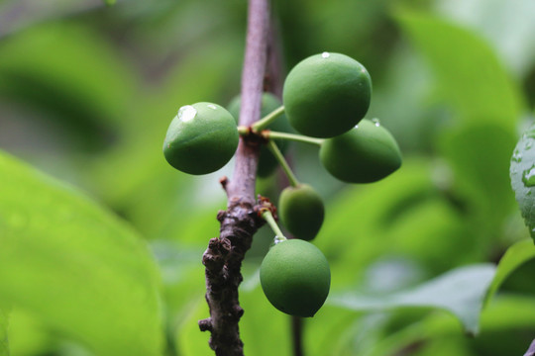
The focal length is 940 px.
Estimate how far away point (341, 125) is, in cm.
19.2
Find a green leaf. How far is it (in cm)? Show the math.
Location: (433, 296)
Edge pixels: (328, 302), (484, 292)
Size in pixels = √((484 - 328)² + (302 - 292)²) = 156 px
Real size ≈ 4.3 cm
Distance from the camera = focal length · real size / size in pixels = 940 · 4.3 / 156 = 25.9 cm
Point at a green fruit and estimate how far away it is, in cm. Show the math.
Location: (326, 95)
Edge pixels: (288, 117), (367, 71)
Size in pixels = √((367 - 288)² + (117 - 71)²) = 91 px
Real size ≈ 1.8 cm
Distance from the camera = focal length · real size / size in pixels = 940 · 1.8 / 91 = 18.6 cm
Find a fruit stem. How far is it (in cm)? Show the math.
Location: (292, 137)
Edge pixels: (263, 133), (322, 141)
Size in pixels = √((322 - 263)² + (141 - 133)²) = 60 px
Real size ≈ 1.3 cm
Distance from the camera = focal length · real size / size in pixels = 940 · 1.3 / 60 = 20.4 cm
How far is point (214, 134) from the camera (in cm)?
18.6
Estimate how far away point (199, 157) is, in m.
0.19
